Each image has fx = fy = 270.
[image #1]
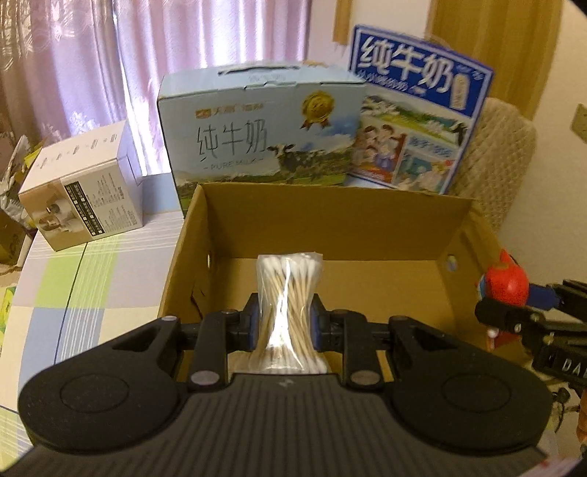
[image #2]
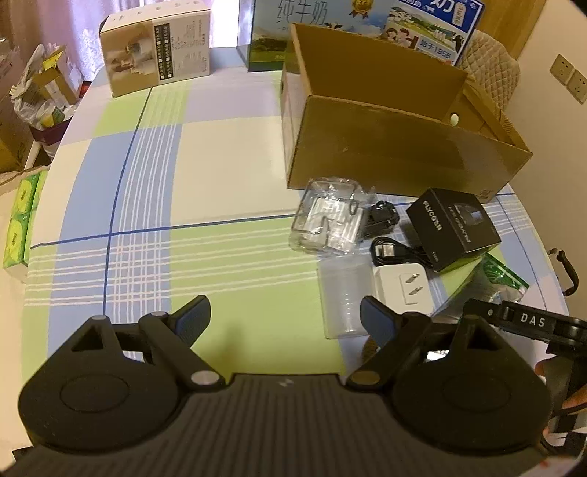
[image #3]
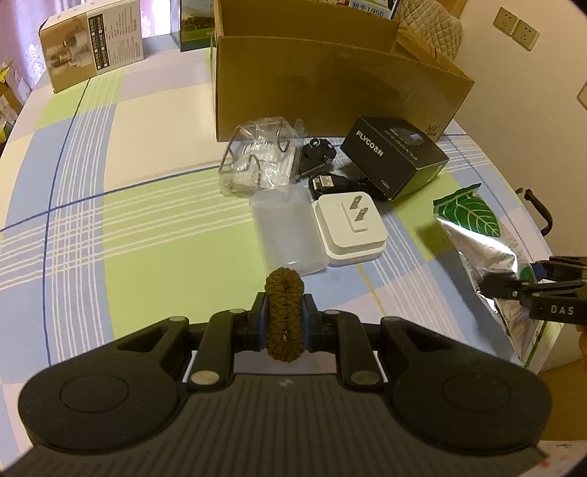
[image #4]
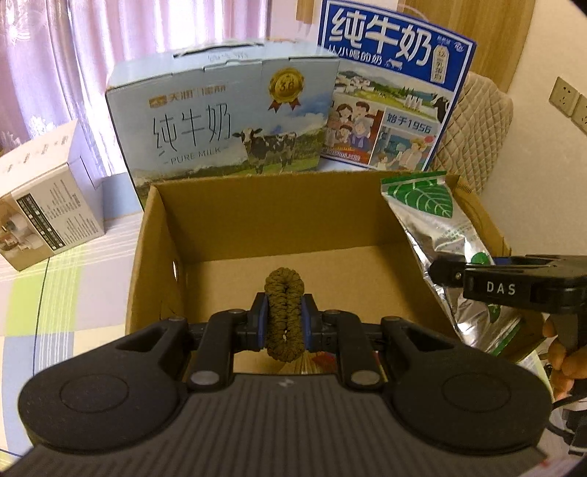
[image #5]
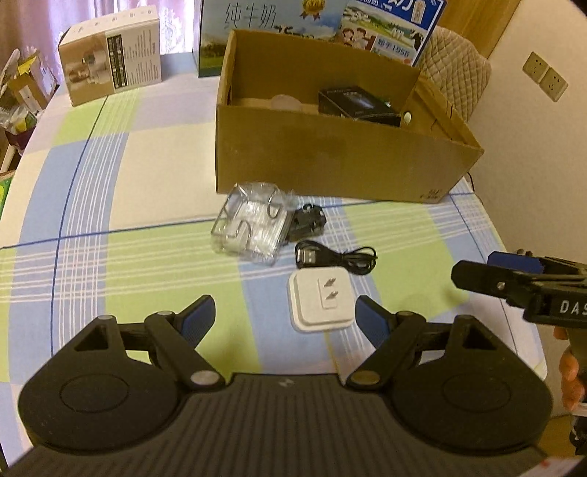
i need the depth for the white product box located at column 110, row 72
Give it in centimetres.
33.7 centimetres from the camera.
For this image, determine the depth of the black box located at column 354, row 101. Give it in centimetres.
About 36.5 centimetres from the camera.
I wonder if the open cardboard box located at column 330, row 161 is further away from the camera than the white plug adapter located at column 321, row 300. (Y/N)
Y
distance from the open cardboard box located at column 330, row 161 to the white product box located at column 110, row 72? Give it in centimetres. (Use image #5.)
I'd say 40.7 centimetres.
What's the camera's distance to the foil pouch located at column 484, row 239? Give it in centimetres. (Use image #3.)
Depth: 19.9 centimetres.
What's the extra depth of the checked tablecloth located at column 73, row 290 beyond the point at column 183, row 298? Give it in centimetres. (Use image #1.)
9.3 centimetres behind.
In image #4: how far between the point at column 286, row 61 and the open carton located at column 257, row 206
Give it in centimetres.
That's roughly 16.9 centimetres.
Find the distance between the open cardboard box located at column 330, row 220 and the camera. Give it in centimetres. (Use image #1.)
The camera is 31.1 centimetres from the open cardboard box located at column 330, row 220.
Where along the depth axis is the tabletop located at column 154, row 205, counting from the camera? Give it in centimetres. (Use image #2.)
The depth is 28.0 centimetres.
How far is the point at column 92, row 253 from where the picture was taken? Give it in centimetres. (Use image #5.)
Around 24.8 centimetres.
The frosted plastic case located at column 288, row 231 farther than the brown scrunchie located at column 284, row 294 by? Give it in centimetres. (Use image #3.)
8.9 centimetres farther.
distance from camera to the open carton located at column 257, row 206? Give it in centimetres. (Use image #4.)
Roughly 26.0 centimetres.
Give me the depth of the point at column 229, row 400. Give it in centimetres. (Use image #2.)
5.2 centimetres.
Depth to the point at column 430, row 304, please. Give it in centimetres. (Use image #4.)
I'd say 30.0 centimetres.
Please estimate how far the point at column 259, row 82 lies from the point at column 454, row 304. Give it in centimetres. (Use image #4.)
Around 29.1 centimetres, point to point.
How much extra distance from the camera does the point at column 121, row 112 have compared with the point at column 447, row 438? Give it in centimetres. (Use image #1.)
By about 100.1 centimetres.
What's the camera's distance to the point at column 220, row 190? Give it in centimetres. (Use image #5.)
I'd estimate 31.5 centimetres.
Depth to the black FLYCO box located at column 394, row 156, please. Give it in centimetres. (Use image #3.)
Its depth is about 22.9 centimetres.
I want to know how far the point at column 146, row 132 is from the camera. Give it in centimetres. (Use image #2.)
Approximately 33.4 centimetres.
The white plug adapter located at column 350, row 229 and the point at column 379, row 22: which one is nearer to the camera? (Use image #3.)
Looks like the white plug adapter located at column 350, row 229.
